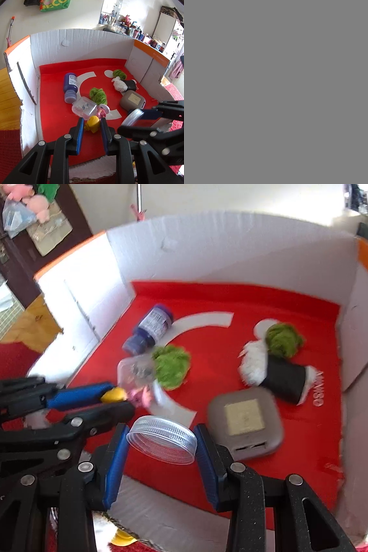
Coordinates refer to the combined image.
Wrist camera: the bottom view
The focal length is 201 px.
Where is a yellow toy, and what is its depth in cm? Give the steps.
Location: (115, 394)
Edges: (100, 397), (125, 392)
Span in pixels = √((125 − 100)² + (397 − 392)²) = 25 px
Actual span ≈ 1.9 cm
Distance from the camera = focal length × actual span / span in pixels = 201 × 1.9 / 25 = 15.3 cm
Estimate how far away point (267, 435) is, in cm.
10.6
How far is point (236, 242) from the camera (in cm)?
14.9
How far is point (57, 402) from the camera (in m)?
0.138
